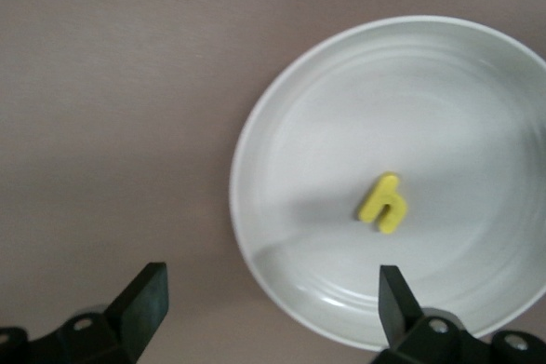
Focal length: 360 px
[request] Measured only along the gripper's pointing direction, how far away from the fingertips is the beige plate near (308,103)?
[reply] 50 millimetres
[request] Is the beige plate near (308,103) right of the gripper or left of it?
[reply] Right
